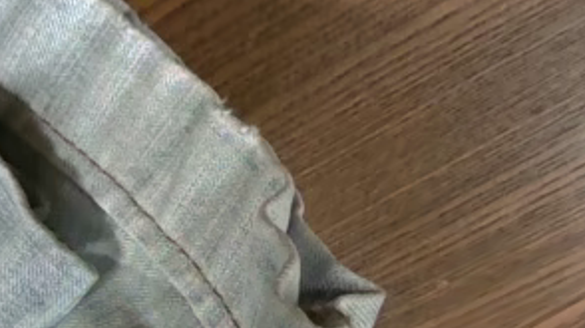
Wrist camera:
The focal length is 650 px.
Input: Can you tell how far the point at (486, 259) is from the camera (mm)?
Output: Approximately 168 mm.
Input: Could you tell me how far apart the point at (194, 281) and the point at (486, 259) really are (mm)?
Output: They're about 79 mm apart.
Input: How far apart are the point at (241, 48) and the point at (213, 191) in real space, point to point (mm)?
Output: It's about 35 mm.
